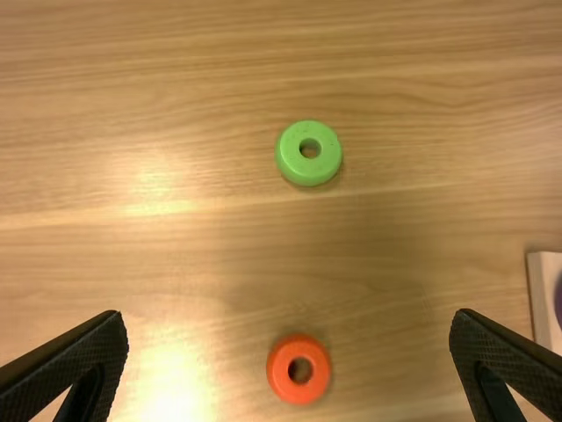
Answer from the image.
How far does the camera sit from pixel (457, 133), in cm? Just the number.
30.0

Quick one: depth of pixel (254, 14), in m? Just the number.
0.311

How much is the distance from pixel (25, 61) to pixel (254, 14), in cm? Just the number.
19.6

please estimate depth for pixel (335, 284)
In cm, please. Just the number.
25.8

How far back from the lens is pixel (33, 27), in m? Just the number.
0.288

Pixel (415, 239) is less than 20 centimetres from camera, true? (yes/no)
No

